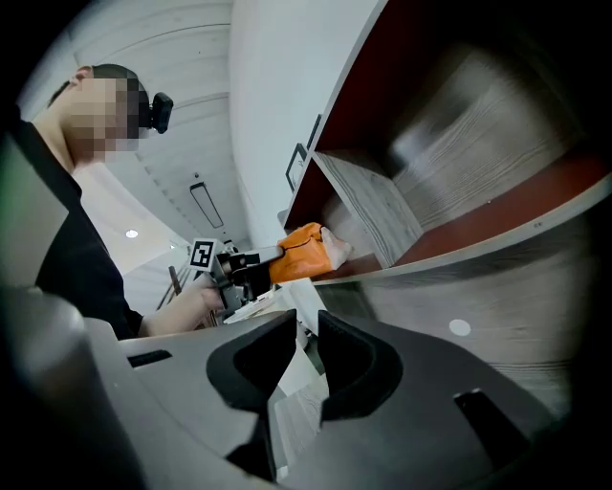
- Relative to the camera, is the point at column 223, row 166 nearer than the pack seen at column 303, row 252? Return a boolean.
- false
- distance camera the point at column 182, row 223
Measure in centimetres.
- about 221.3 centimetres
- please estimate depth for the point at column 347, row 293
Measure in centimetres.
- about 47.3 centimetres
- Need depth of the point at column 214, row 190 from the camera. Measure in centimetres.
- about 212.4 centimetres
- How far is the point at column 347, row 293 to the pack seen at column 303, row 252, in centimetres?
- about 30.4 centimetres
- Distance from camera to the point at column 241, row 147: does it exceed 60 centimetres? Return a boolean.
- true
